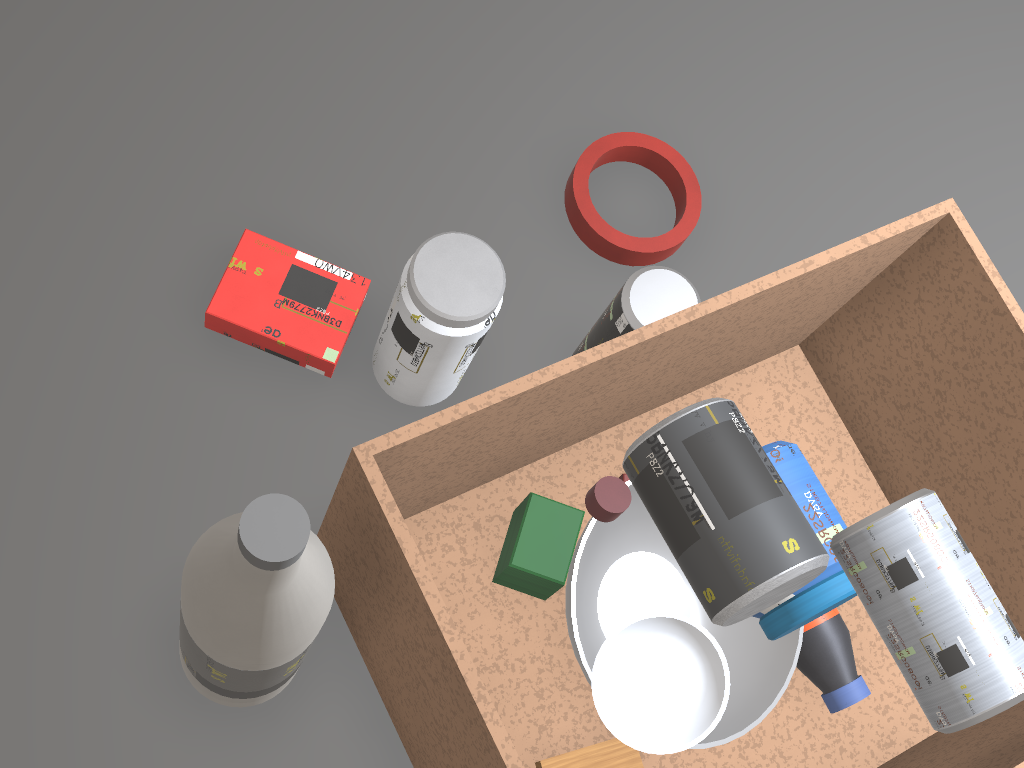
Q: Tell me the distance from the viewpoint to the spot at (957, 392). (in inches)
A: 34.6
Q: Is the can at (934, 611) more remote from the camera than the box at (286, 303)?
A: No.
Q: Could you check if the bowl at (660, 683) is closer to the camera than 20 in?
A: No.
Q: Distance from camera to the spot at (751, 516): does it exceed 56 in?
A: No.
